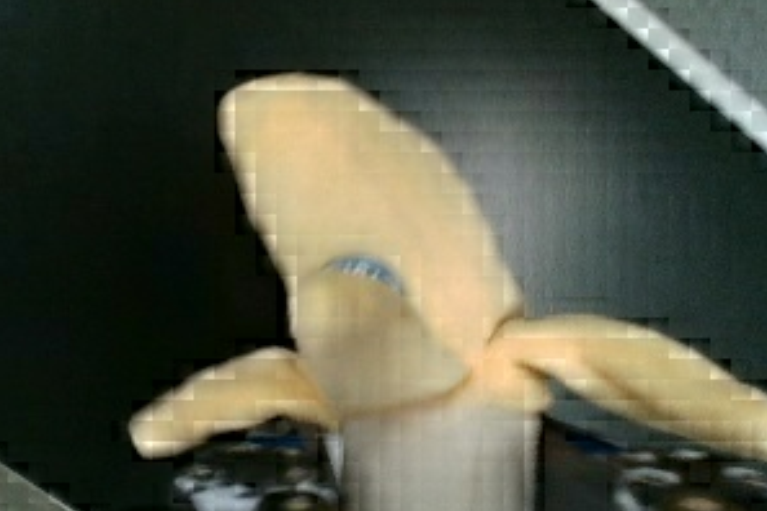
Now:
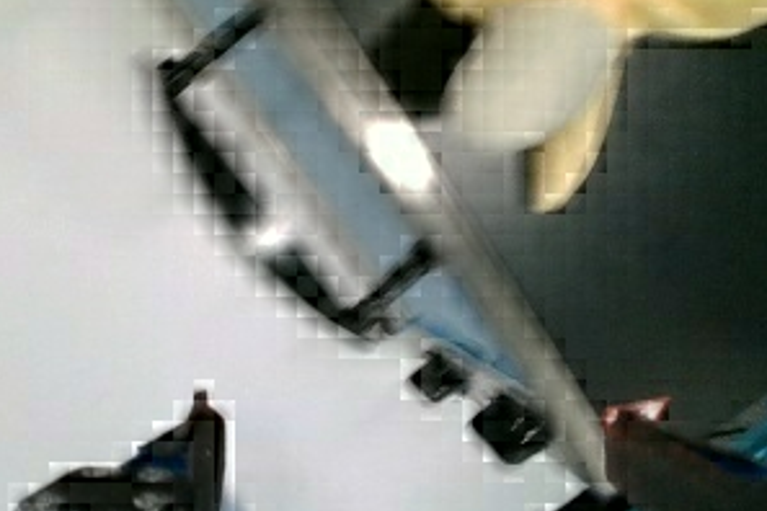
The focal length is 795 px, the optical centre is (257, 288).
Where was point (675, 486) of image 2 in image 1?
on the gripper
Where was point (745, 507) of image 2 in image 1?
on the gripper
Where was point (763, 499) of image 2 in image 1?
on the gripper
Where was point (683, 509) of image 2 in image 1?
on the gripper
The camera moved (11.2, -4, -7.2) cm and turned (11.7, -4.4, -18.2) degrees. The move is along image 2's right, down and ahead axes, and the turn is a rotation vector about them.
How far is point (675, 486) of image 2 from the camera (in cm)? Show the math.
In image 1: it moves with the camera, so can't triangulate
Depth by eye ≈ 14.6 cm
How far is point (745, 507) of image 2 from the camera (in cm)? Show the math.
In image 1: it moves with the camera, so can't triangulate
Depth by eye ≈ 12.3 cm
